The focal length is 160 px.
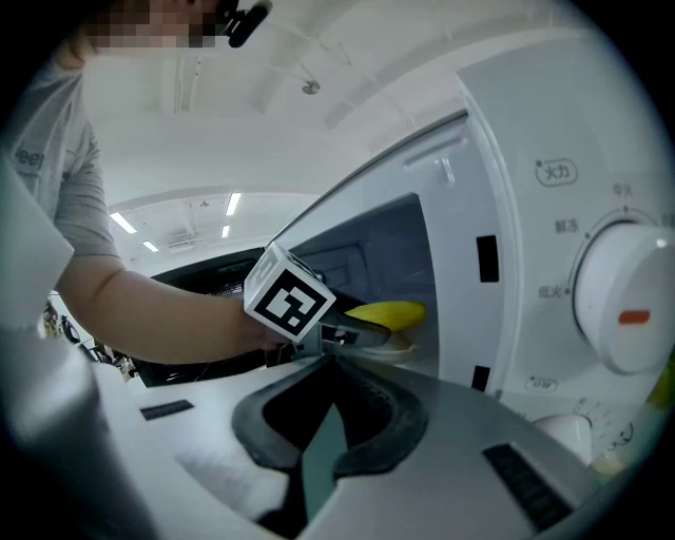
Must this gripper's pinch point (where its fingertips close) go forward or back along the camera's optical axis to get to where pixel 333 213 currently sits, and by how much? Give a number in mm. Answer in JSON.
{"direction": "forward", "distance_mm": 30}

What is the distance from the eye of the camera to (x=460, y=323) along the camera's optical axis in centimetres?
7.7

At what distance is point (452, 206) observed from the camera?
66 millimetres

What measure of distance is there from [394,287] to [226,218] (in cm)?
543.5

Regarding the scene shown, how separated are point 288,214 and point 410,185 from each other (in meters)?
5.82

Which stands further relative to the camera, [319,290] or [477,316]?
[319,290]

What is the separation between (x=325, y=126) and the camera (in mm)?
2462

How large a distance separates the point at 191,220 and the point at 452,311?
588.9 cm

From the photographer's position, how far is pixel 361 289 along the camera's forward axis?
46.0 cm

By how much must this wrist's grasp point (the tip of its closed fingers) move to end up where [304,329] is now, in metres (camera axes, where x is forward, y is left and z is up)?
(0.049, 0.026, -0.005)

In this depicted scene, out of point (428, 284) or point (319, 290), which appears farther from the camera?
point (428, 284)

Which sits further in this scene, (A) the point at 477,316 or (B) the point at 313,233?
(B) the point at 313,233

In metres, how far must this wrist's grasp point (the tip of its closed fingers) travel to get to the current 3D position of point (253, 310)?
0.08

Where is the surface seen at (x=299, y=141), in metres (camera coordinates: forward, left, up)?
(2.204, 0.634, 2.222)

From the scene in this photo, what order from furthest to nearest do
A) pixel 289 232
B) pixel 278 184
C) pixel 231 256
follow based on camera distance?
pixel 278 184 > pixel 231 256 > pixel 289 232

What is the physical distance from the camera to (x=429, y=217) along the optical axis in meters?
0.08

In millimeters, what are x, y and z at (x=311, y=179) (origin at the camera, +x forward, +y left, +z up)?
(2418, 416, 1561)

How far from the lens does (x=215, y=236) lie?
4.99m

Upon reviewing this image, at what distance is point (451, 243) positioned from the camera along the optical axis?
7.2cm

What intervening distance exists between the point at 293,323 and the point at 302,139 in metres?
3.18

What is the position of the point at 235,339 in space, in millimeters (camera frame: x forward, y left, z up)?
(160, 118, -77)

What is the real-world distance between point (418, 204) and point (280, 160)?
2706mm

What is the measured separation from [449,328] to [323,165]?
317.3 cm

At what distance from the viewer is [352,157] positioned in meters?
2.98

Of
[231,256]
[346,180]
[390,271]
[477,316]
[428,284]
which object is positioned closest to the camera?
[477,316]

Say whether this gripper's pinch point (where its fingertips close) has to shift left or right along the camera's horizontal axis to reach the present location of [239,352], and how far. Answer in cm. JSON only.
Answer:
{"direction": "left", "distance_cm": 11.3}

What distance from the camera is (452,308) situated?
0.08 m
